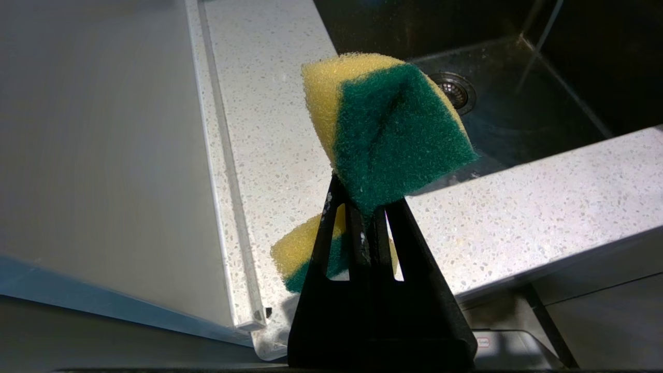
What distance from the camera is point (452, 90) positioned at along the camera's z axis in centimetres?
69.1

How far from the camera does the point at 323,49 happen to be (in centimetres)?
45.1

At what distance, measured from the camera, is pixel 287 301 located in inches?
11.34

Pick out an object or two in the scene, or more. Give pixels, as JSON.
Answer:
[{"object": "sponge", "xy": [393, 134]}]

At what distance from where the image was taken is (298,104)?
39.7cm

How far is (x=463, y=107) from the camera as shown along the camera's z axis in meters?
0.671
